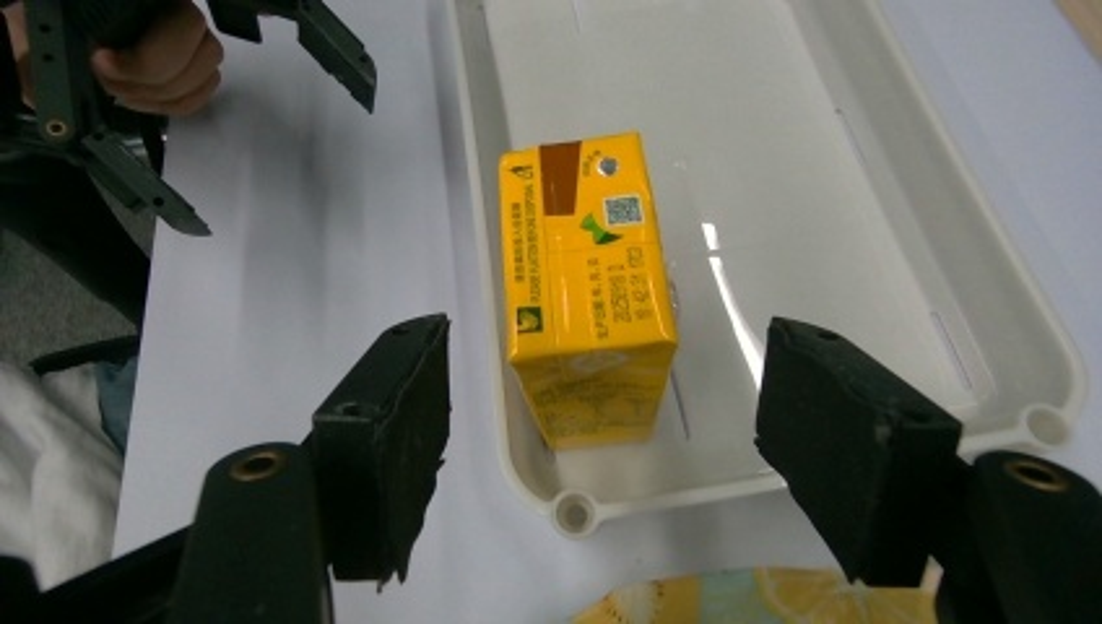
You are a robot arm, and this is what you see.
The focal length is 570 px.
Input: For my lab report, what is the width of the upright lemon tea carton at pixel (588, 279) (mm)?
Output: roughly 41 mm
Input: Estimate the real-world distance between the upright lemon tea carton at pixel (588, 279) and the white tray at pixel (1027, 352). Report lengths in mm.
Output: Around 185 mm, point to point.
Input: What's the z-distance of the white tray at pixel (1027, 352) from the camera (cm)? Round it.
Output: Roughly 21 cm from the viewpoint.
